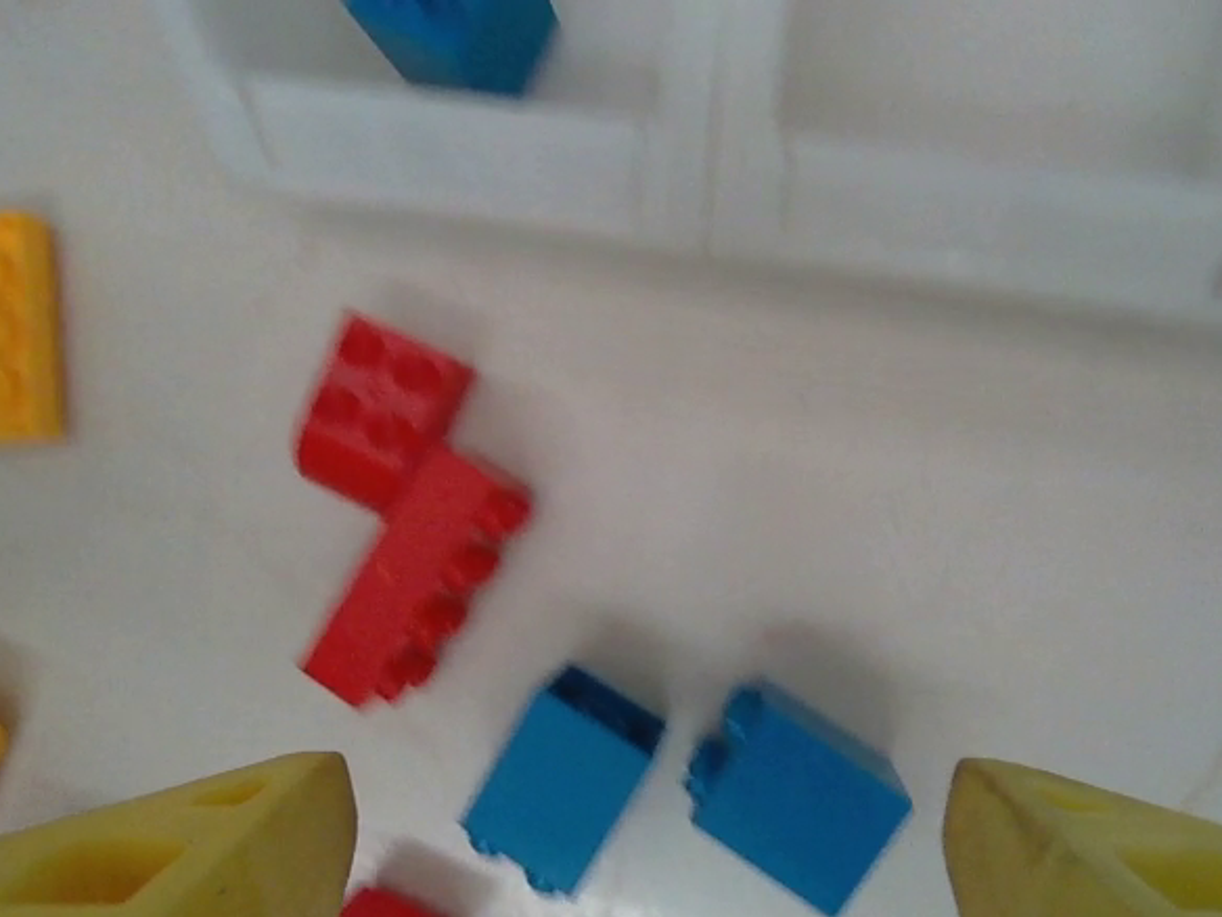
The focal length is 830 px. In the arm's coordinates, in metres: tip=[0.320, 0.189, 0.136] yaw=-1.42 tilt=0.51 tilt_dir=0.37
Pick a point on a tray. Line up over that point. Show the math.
Tray: pixel (812, 202)
Spot straight below the gripper: (705, 649)
Gap right in the image ≈ 0.024 m
Gap up in the image ≈ 0.099 m
Image right, in the arm's axes = (cos(yaw), sin(yaw)) = (cos(-1.42), sin(-1.42)) = (0.150, -0.989)
Image up, in the arm's axes = (-sin(yaw), cos(yaw)) = (0.989, 0.150)
Move = gap right * image right + gap up * image up = 0.024 * (0.150, -0.989) + 0.099 * (0.989, 0.150) = (0.102, -0.009) m
Target = tip + move = (0.320, 0.189) + (0.102, -0.009) = (0.422, 0.180) m
Distance to move = sqrt(0.102^2 + (-0.009)^2) = 0.102 m
Lined up to begin with (within 0.02 m)? 0.102 >= 0.02, so no
